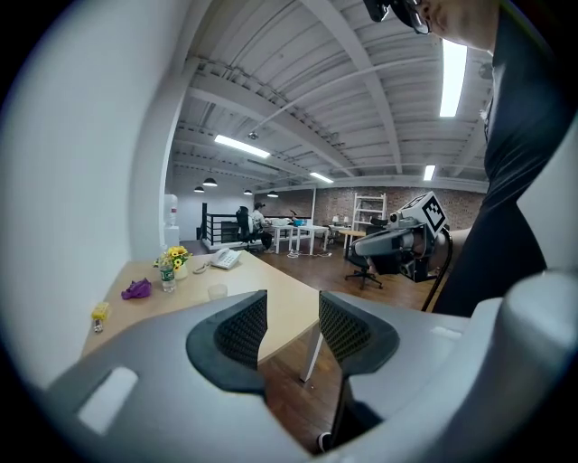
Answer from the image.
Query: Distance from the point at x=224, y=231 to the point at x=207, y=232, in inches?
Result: about 21.3 inches
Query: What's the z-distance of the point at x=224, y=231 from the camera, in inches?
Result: about 159.5 inches
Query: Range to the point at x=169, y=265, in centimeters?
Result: about 49.3 centimeters
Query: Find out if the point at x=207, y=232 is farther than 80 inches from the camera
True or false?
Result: true
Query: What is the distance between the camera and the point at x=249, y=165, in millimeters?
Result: about 4252 millimeters
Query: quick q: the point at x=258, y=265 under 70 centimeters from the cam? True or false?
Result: false
